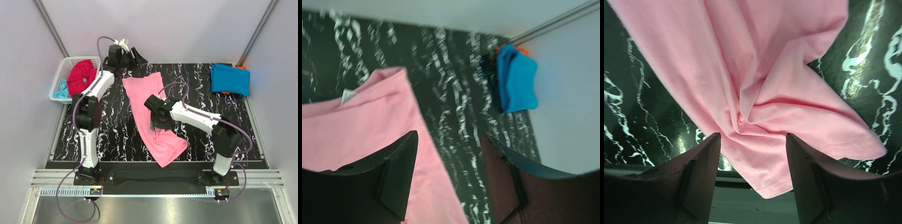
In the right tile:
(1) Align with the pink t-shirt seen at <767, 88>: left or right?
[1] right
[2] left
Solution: [1]
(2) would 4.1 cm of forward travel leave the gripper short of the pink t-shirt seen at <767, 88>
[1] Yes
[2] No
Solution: [1]
